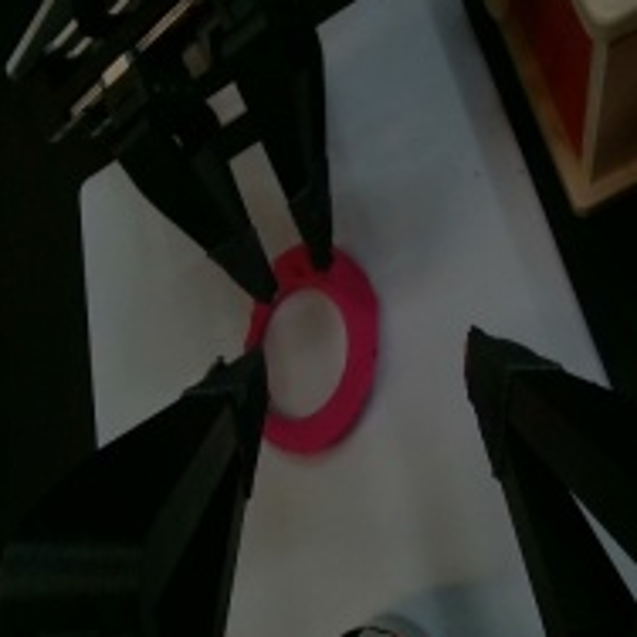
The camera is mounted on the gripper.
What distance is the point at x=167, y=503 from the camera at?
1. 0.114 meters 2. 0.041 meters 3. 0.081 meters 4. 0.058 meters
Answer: 3.
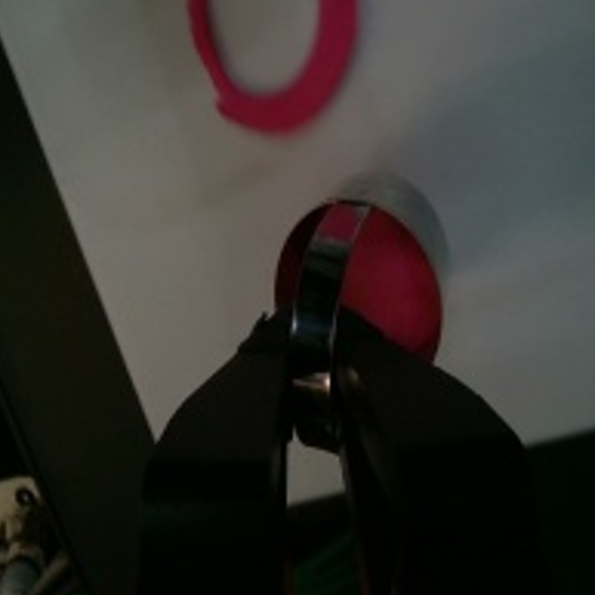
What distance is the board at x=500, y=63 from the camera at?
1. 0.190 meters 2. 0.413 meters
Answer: 1.
